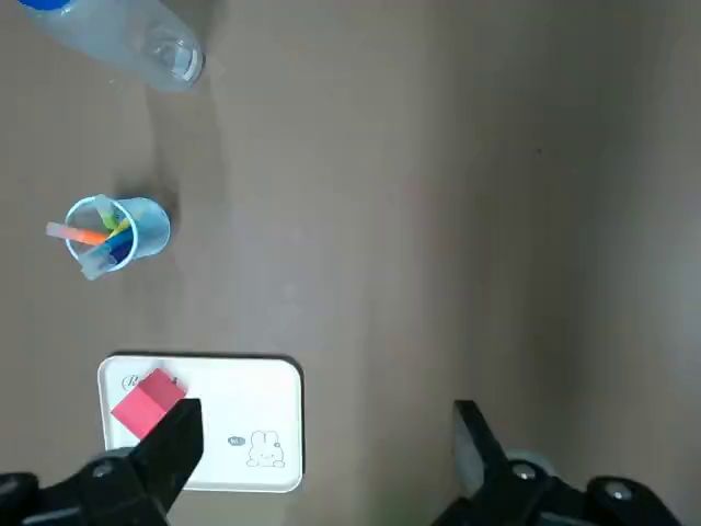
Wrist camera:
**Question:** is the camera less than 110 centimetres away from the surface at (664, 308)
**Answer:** yes

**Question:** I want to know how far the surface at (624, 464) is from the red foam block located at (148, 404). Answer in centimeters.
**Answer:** roughly 70.3 centimetres

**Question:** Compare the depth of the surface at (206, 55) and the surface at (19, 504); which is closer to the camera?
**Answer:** the surface at (19, 504)

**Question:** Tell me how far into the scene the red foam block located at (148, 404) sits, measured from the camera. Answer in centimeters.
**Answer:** roughly 57.5 centimetres

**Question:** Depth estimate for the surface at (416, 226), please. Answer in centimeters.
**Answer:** roughly 58.4 centimetres

